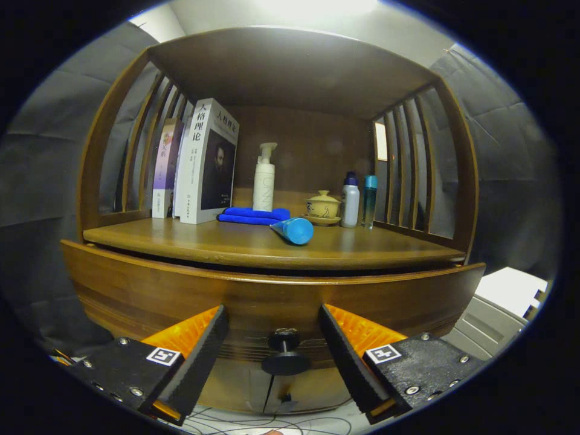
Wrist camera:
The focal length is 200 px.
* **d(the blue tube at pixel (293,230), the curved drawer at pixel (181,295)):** 14.4 cm
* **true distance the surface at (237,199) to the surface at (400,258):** 42.2 cm
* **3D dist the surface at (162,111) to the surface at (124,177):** 18.5 cm
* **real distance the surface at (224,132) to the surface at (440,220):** 46.3 cm
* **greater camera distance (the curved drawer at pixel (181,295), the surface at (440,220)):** the surface at (440,220)
